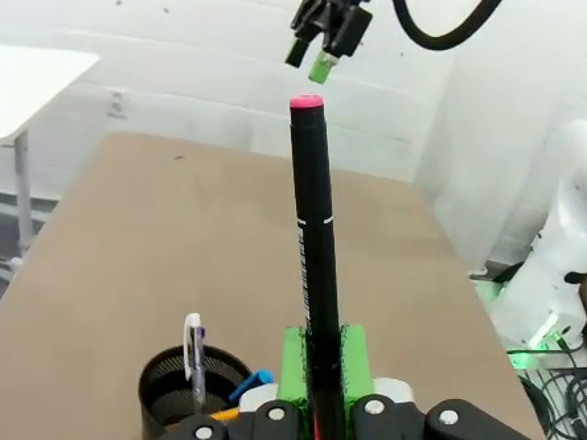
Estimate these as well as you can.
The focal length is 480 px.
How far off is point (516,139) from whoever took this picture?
The picture puts point (516,139) at a depth of 180 cm.
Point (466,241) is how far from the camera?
The camera is separated from point (466,241) by 206 cm.
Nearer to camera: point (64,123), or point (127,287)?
When point (64,123) and point (127,287) are compared by distance to the camera, the closer is point (127,287).
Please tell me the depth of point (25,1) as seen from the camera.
As far as I can tell, point (25,1) is 148 cm from the camera.
